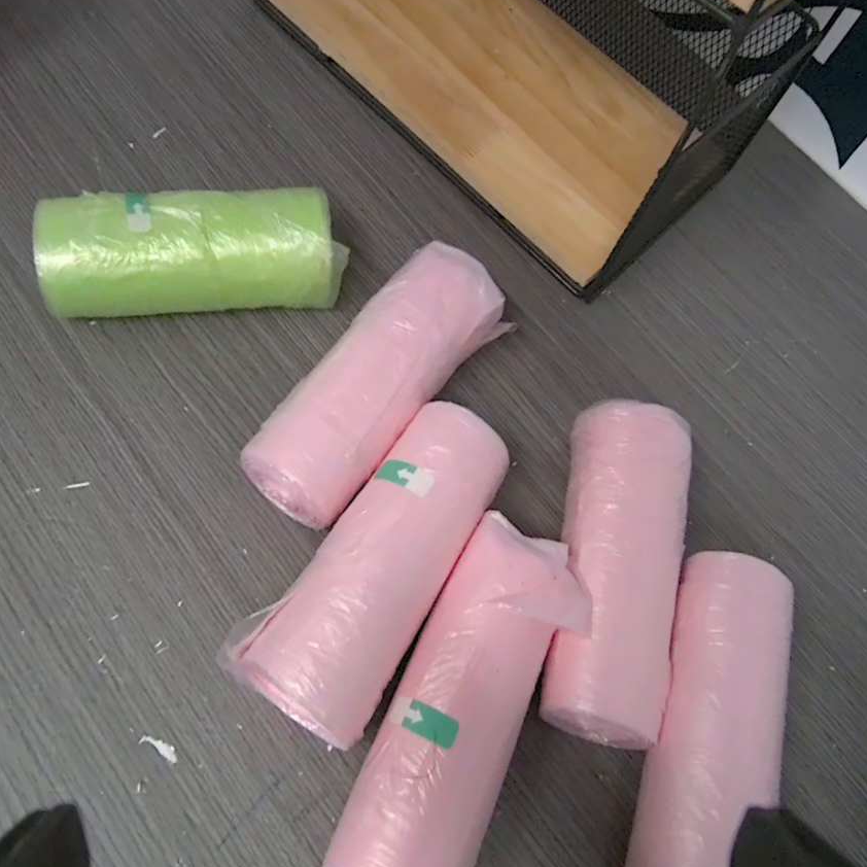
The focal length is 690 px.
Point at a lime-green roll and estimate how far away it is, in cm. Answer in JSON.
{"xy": [133, 254], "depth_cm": 31.2}
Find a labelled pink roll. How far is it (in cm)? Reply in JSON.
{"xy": [428, 319], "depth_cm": 31.7}
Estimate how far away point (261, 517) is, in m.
0.314
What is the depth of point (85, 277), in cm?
31.1
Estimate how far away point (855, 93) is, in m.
0.479
